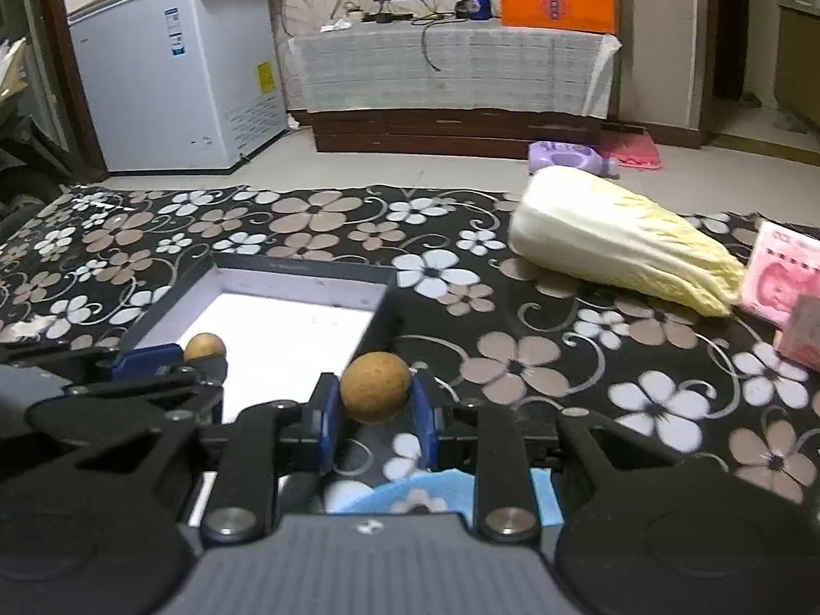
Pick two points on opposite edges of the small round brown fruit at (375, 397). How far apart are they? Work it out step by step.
Actual size ≈ 2.1 cm
Endpoints: (375, 352), (375, 423)
Apparent size = 423 - 352 = 71 px
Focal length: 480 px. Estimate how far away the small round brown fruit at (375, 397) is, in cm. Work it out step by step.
Distance from the camera = focal length · actual size / apparent size = 480 · 2.1 / 71 = 14.2 cm
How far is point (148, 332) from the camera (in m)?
0.337
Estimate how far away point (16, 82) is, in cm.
99.0
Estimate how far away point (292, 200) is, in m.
0.569
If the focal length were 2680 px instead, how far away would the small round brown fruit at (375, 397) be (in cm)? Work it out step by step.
Distance from the camera = focal length · actual size / apparent size = 2680 · 2.1 / 71 = 79.3 cm
